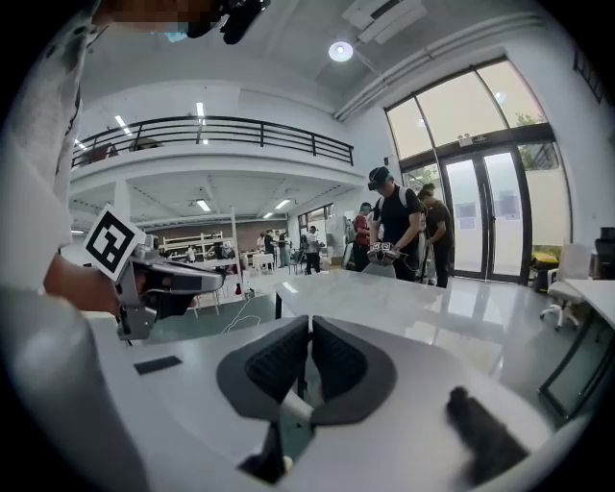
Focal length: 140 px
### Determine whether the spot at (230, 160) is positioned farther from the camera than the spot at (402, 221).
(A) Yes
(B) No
(A) Yes

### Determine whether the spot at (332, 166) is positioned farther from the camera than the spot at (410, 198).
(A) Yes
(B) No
(A) Yes

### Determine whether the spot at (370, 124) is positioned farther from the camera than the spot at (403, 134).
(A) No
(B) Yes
(B) Yes

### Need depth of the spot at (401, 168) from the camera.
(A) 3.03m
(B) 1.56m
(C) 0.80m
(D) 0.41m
(A) 3.03m

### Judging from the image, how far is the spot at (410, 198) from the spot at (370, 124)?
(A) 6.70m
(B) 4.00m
(B) 4.00m

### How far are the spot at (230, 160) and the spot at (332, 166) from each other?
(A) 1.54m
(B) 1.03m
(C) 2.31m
(C) 2.31m

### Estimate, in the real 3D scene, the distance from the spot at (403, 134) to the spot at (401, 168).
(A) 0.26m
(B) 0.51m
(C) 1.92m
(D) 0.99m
(D) 0.99m

